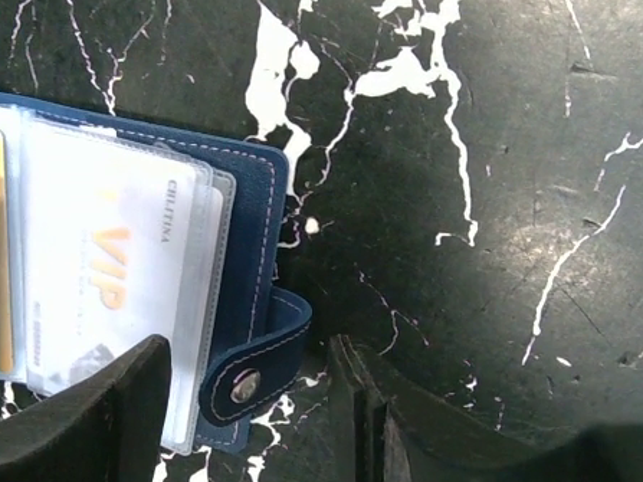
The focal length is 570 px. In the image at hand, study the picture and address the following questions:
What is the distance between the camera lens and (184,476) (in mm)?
201

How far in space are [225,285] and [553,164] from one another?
92mm

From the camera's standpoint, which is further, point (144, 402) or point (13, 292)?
point (13, 292)

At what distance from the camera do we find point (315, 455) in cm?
18.7

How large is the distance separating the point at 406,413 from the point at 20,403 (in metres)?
0.176

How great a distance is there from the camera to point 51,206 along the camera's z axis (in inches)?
6.29

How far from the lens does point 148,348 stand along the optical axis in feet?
0.417

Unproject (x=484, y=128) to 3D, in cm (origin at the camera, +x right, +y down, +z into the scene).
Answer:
(4.0, -2.7, 14.4)

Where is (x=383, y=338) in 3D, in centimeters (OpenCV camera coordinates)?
(1.8, 2.9, 16.8)

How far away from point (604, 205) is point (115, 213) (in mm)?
128

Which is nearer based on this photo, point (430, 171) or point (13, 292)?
point (430, 171)

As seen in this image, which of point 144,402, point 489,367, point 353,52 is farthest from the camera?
point 489,367

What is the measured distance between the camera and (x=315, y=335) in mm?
171

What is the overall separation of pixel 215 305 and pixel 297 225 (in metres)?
0.032

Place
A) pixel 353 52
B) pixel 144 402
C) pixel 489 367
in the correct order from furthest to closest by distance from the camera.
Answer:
pixel 489 367 > pixel 353 52 > pixel 144 402

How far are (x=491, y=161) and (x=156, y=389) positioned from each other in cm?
10.0

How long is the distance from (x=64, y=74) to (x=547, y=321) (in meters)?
0.151

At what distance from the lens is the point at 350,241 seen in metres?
0.160

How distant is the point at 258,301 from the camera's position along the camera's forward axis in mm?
163

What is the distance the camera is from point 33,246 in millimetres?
165

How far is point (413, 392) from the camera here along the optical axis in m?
0.101

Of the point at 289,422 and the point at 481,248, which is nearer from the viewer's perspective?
the point at 481,248

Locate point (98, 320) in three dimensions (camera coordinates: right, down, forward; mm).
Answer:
(-68, 24, 168)
